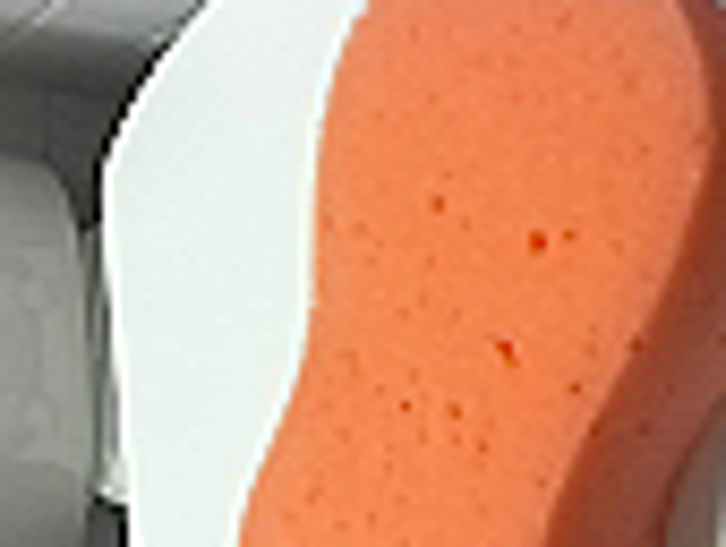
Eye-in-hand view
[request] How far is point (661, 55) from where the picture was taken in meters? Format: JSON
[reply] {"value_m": 0.136}
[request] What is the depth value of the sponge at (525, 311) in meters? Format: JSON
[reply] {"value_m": 0.158}
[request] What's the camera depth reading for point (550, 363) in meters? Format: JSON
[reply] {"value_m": 0.153}
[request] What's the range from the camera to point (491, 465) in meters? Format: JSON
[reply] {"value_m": 0.165}
